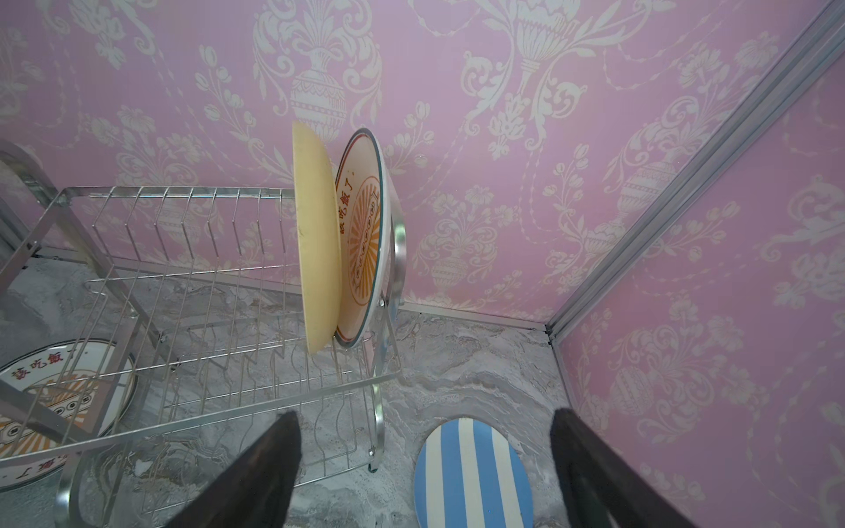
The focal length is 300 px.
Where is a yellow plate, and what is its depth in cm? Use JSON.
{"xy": [318, 232], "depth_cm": 19.9}
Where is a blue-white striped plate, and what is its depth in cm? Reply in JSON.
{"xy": [471, 477], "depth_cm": 50.5}
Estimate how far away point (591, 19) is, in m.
0.366
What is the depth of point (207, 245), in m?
0.629
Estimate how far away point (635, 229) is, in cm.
57.2
